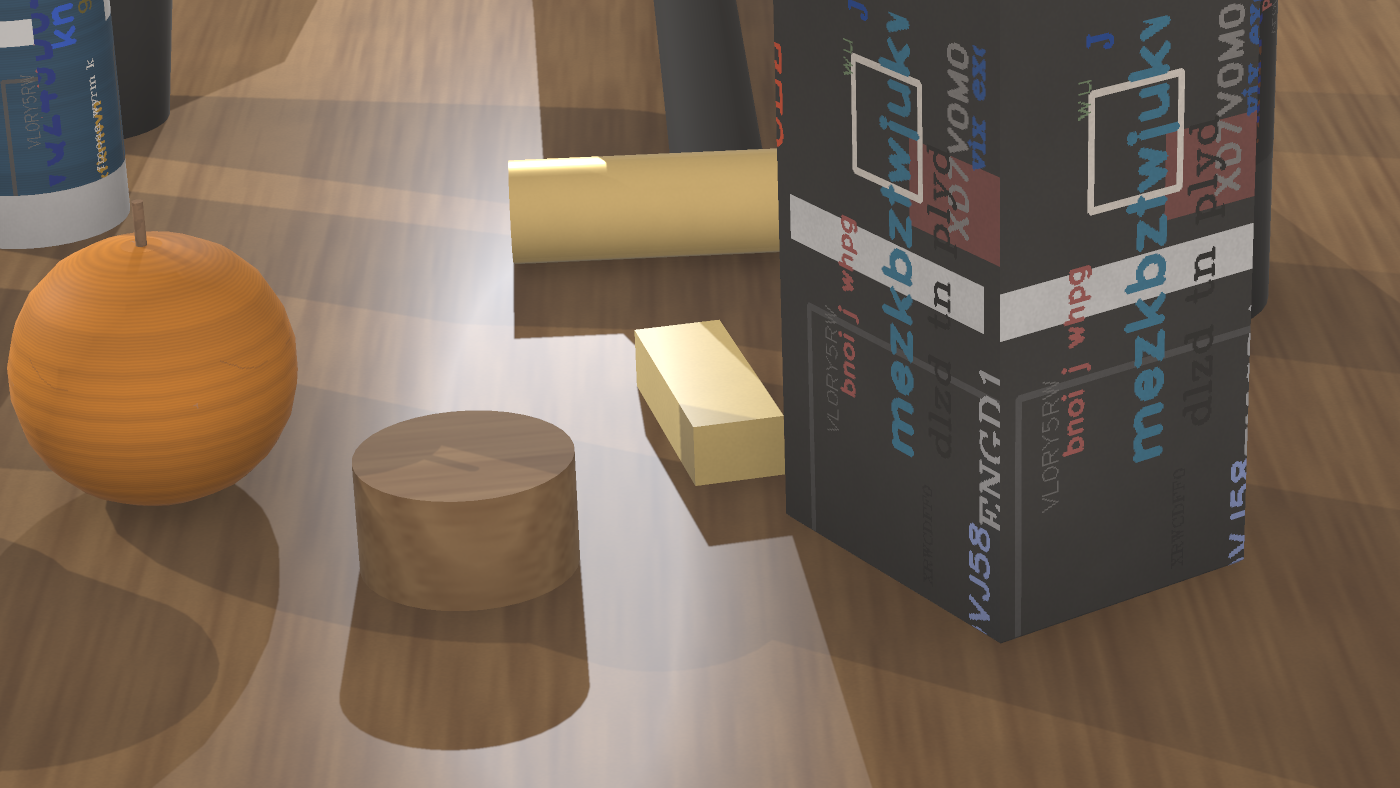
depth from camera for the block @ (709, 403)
about 81.2 cm
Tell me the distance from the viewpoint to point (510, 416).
about 78.2 cm
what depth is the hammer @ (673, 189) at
about 92.2 cm
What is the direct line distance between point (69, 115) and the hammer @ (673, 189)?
about 16.3 cm
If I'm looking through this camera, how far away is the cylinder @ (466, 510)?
about 74.3 cm
